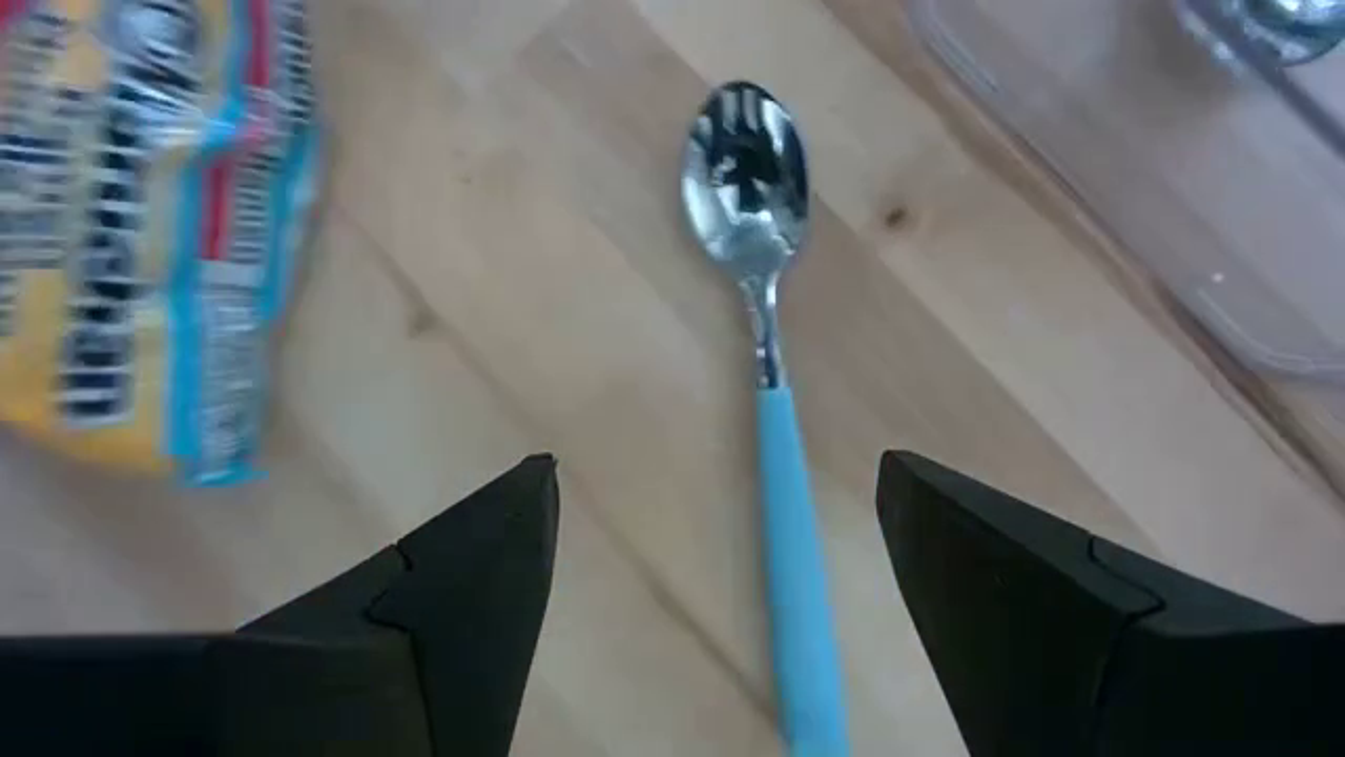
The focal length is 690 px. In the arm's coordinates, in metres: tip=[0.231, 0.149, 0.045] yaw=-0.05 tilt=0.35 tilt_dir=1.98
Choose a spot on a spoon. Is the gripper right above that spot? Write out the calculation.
Spoon: pixel (745, 171)
Spot straight below the gripper: (750, 441)
Error right in the picture: about -0.002 m
Error up in the picture: about 0.062 m
Picture right, in the arm's axes = (cos(yaw), sin(yaw)) = (cos(-0.05), sin(-0.05)) = (0.999, -0.050)
Picture up, in the arm's axes = (-sin(yaw), cos(yaw)) = (0.050, 0.999)
Move = error right * picture right + error up * picture up = -0.002 * (0.999, -0.050) + 0.062 * (0.050, 0.999) = (0.001, 0.062) m
Goal = tip + move = (0.231, 0.149) + (0.001, 0.062) = (0.232, 0.211) m
Length of the move = sqrt(0.001^2 + 0.062^2) = 0.062 m
Lined up (within 0.02 m)? 0.062 >= 0.02, so no
